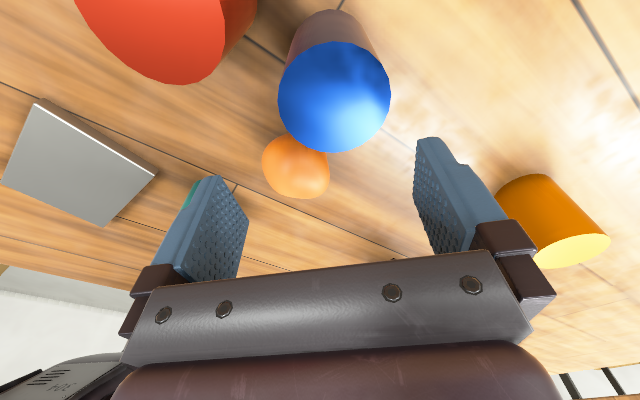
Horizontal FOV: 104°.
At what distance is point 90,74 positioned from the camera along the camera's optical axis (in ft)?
0.65

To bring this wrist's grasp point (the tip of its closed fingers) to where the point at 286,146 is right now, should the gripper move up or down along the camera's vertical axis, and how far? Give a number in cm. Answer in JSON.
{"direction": "up", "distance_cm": 3.4}

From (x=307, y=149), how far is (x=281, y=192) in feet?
0.14

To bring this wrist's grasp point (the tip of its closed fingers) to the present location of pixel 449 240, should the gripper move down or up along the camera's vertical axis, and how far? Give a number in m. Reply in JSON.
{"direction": "down", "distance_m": 0.022}

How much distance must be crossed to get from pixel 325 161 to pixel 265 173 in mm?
52

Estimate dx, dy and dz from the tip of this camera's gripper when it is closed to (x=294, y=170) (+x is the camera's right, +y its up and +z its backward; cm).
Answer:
(-2.0, 1.6, -6.3)

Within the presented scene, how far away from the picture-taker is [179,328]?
0.06 m

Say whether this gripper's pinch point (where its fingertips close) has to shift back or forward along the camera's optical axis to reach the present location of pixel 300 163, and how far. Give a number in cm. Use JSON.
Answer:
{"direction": "forward", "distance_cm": 6.2}

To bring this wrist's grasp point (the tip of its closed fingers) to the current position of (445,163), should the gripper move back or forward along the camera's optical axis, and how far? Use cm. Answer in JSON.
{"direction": "back", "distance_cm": 3.5}

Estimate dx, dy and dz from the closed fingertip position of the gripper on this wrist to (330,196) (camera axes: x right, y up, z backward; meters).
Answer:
(0.012, -0.003, -0.164)

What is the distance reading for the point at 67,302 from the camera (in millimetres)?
2493

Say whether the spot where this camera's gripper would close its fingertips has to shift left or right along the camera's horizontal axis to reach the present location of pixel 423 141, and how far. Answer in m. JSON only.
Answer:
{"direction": "right", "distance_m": 0.045}

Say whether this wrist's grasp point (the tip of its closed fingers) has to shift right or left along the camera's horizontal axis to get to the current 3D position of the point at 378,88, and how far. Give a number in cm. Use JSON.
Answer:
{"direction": "right", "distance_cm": 2.9}

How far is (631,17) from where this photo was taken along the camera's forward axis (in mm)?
171

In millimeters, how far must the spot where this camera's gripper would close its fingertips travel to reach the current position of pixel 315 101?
45

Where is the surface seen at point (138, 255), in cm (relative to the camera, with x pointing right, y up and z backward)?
(-28.2, -8.6, -38.8)

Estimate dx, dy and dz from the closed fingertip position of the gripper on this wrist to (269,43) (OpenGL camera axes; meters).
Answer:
(-0.037, 0.107, -0.051)

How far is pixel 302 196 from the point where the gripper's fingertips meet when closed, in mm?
86

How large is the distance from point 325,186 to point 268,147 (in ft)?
0.19

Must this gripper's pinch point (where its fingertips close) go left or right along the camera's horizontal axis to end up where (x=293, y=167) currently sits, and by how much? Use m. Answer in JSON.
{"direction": "left", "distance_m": 0.021}
